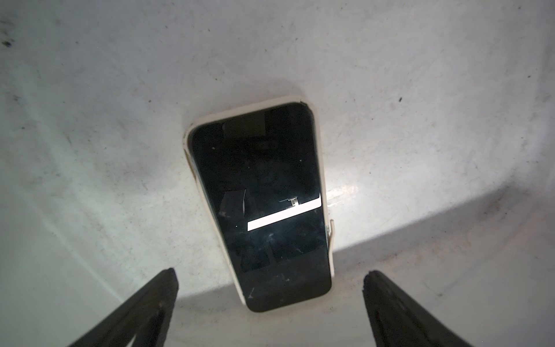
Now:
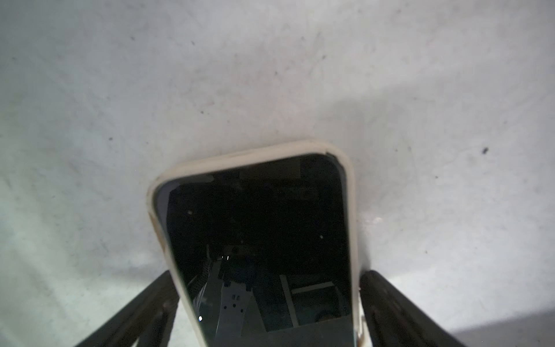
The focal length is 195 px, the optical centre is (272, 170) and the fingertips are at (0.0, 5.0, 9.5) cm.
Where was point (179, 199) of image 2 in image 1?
[206, 139]
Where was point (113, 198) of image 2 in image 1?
[151, 147]
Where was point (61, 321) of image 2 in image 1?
[110, 250]
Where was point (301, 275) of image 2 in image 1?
[288, 192]
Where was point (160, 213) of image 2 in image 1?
[190, 152]
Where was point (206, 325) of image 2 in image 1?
[225, 233]
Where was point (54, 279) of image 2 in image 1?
[104, 216]
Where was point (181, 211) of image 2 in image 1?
[207, 148]
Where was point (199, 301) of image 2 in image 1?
[220, 214]
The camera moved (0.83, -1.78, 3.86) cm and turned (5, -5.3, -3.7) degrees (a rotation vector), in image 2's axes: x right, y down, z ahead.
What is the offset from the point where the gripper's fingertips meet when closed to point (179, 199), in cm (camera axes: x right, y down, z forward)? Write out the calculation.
Match in image 1: (206, 139)
Lens distortion: small
Corrected for the turn = (206, 139) rotated by (-5, 5.3, 3.7) degrees = (228, 153)
Disparity in x = 228 - 179 = 49 px
Pixels from centre = 228 - 272 = -44 px
Depth = (focal length * move right - pixels from centre * move ahead) / disparity = (195 * 0.83 - (-44) * 3.86) / 49 = (161.85 - (-169.84)) / 49 = 331.69 / 49 = 6.8 cm
Right of the camera = (x - centre x) * depth / focal length = (179 - 272) * 6.8 / 195 = -3.2 cm
Down from the camera = (y - centre y) * depth / focal length = (199 - 170) * 6.8 / 195 = 1.0 cm
Offset = (right, down, depth) - fingertips = (-3.2, 1.0, 6.8) - (0.0, 5.0, 9.5) = (-3.2, -4.0, -2.7) cm
Between the fingers? no
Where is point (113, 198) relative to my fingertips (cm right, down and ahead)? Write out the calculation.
Match in image 1: (151, 147)
Lens distortion: small
Corrected for the turn = (151, 147) rotated by (-5, 5.3, 3.7) degrees = (177, 158)
Disparity in x = 177 - 113 = 64 px
Pixels from centre = 177 - 272 = -95 px
Depth = (focal length * move right - pixels from centre * move ahead) / disparity = (195 * 0.83 - (-95) * 3.86) / 64 = (161.85 - (-366.7)) / 64 = 528.55 / 64 = 8.3 cm
Right of the camera = (x - centre x) * depth / focal length = (113 - 272) * 8.3 / 195 = -6.8 cm
Down from the camera = (y - centre y) * depth / focal length = (198 - 170) * 8.3 / 195 = 1.2 cm
Offset = (right, down, depth) - fingertips = (-6.8, 1.2, 8.3) - (0.0, 5.0, 9.5) = (-6.8, -3.8, -1.2) cm
Between the fingers? no
